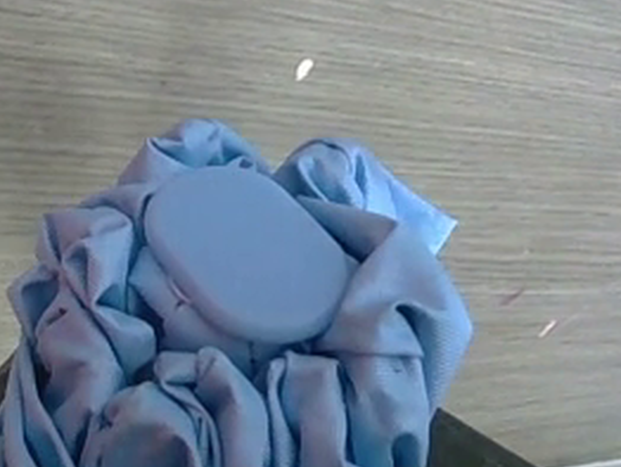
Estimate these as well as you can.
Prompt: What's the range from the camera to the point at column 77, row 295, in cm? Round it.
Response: 9 cm

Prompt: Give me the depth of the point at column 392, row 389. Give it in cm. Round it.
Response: 9 cm

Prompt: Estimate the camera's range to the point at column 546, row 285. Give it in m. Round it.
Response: 0.35 m

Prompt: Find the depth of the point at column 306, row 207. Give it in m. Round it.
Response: 0.10 m

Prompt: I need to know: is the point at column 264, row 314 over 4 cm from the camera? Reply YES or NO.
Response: YES

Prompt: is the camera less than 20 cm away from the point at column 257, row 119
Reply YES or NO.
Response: NO

